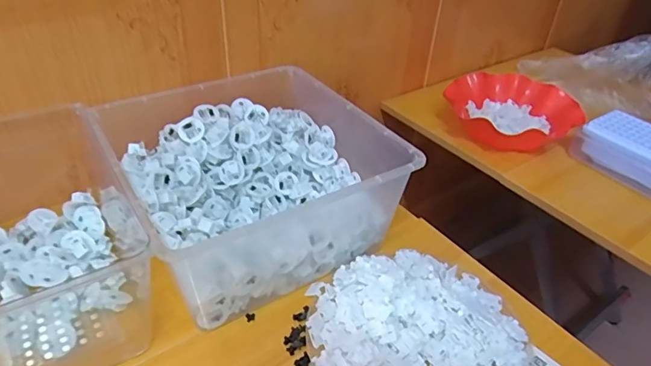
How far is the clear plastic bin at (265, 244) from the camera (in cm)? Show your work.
Edge pixels: (155, 255), (401, 137)
Actual size ≈ 35.0 cm
Size in pixels = √((401 - 155)² + (255 - 137)²) = 273 px
Focal length ≈ 470 px
Depth = focal length × actual size / size in pixels = 470 × 35.0 / 273 = 60.3 cm
